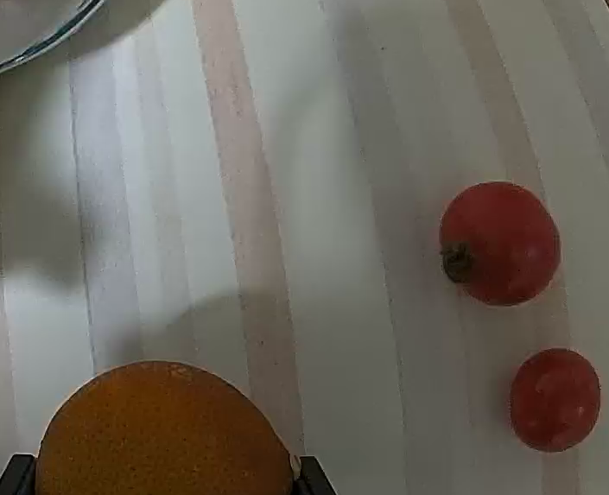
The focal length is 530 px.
Operator: How far away from the viewer does the orange located at [162, 485] sit?
[1] 2.7 cm [2] 4.6 cm [3] 8.1 cm
Robot: [3]
Operator: How far does the camera sit from pixel [491, 228]?
[1] 12.5 cm [2] 7.2 cm
Robot: [1]
Operator: What depth would a depth sensor at the camera report for pixel [285, 22]?
[1] 8.2 cm [2] 16.2 cm
Robot: [2]
Operator: Estimate how far from the lens pixel [539, 457] is.
[1] 7.3 cm [2] 13.6 cm [3] 25.2 cm [4] 46.8 cm
Robot: [2]
Operator: depth from camera for pixel [574, 275]
[1] 14.6 cm [2] 30.1 cm [3] 7.1 cm
Robot: [1]
Operator: Compare pixel [79, 98] with pixel [246, 480]: which one is closer to the camera?
[1] pixel [79, 98] [2] pixel [246, 480]
Robot: [2]
Operator: Depth of pixel [33, 79] from the viewer?
[1] 16.1 cm [2] 7.3 cm
Robot: [1]
Operator: Determine the distance from pixel [491, 228] to the orange located at [162, 485].
[1] 9.3 cm [2] 5.1 cm
Robot: [1]
